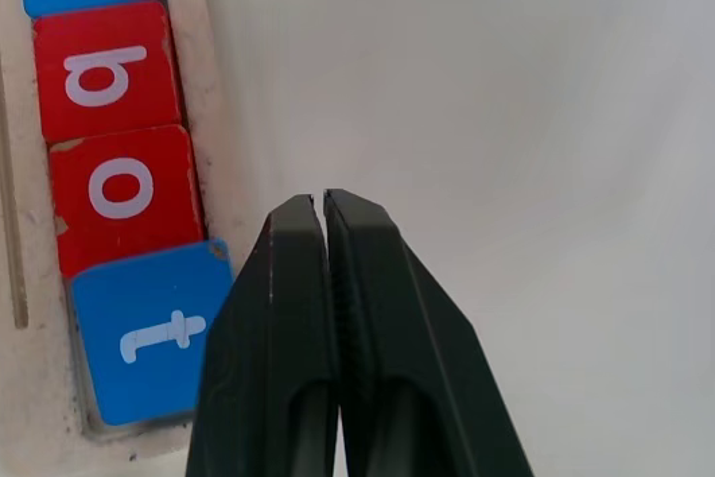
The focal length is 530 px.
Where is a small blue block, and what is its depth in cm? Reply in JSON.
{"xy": [146, 309], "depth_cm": 10.3}
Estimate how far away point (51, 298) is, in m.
0.11
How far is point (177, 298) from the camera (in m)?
0.10
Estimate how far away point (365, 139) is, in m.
0.14
